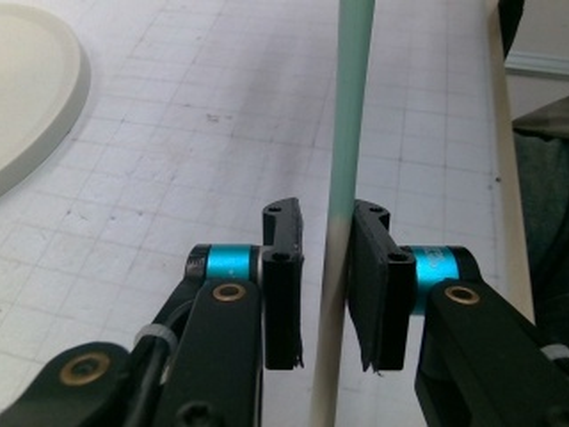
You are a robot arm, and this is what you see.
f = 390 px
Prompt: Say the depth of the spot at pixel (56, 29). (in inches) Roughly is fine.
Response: 11 in, roughly.

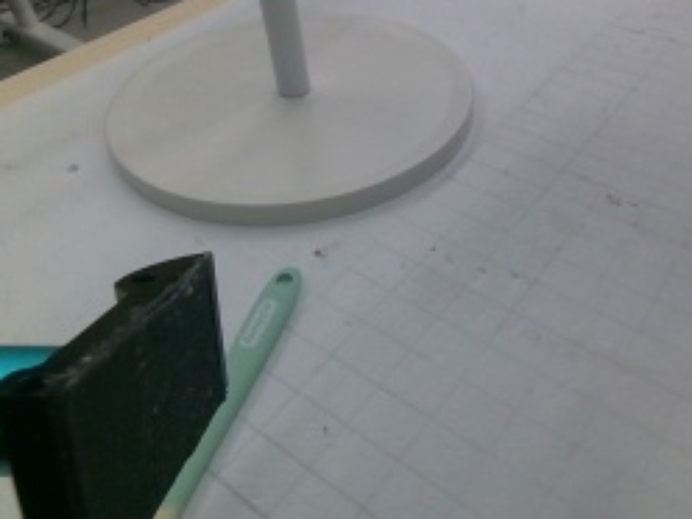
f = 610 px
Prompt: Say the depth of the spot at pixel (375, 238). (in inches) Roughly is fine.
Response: 11 in, roughly.

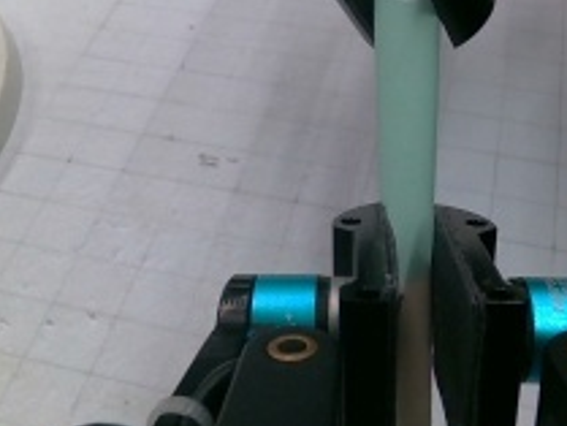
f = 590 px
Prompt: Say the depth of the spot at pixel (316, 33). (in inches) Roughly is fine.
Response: 11 in, roughly.

